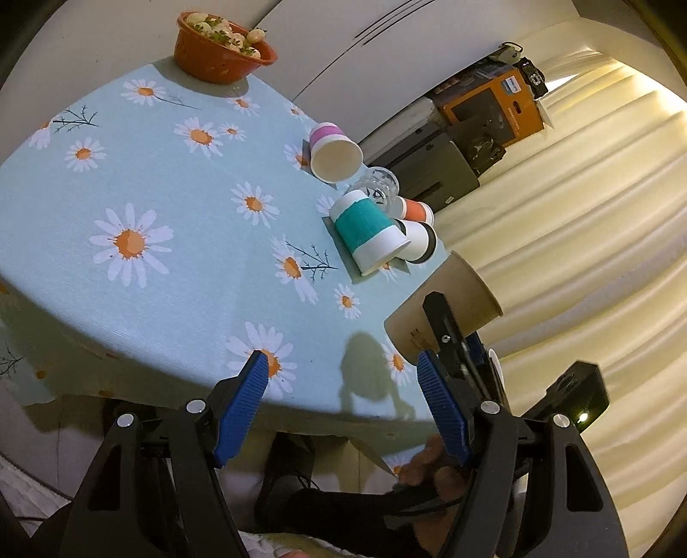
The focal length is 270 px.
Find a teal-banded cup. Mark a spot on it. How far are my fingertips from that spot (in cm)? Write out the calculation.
Where the fingertips would meet: pixel (344, 356), depth ≈ 13.1 cm
Teal-banded cup: pixel (373, 239), depth ≈ 29.6 cm
Ahead = object depth - fingertip depth = 29.6 - 13.1 = 16.5 cm
Right of the fingertips ≈ 3.2 cm
Down from the fingertips ≈ -8.9 cm
Distance = √(ahead² + right² + down²) = √(16.5² + 3.2² + (-8.9)²) = 19.0 cm
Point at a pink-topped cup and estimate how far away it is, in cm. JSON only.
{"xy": [335, 156], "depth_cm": 33.8}
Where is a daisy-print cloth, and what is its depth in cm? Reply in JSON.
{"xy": [170, 241], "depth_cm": 16.4}
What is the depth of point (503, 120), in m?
1.062
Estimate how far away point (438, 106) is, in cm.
113.5
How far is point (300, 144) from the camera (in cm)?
37.0
